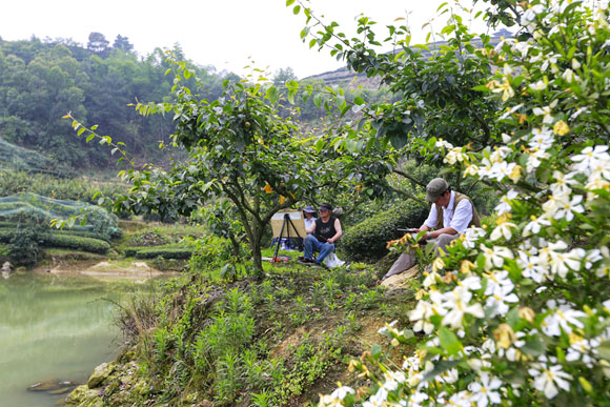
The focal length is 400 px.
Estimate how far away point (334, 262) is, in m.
5.906
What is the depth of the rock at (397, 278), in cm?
401.8
